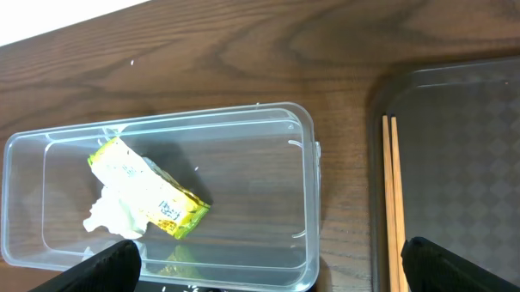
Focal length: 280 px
The straight-line distance between the gripper tips and the yellow-green wrapper is 23.7 cm.
In the left-right direction, the chopsticks is displaced from the claw by 11.1 cm right.
In the gripper's forward direction, the gap from the tips to the chopsticks measures 13.5 cm.
